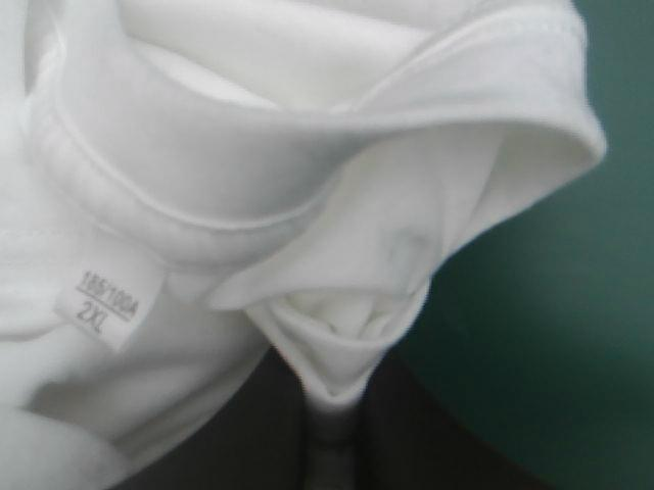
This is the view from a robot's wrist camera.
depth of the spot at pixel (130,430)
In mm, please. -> approximately 132 mm
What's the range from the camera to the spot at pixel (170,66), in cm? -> approximately 12.5 cm
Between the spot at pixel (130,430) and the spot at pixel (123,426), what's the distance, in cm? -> approximately 0.2 cm
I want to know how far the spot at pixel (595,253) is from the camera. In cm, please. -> approximately 10.9 cm
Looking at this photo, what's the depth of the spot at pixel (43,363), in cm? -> approximately 12.9 cm
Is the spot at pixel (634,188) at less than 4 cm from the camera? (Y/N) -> N
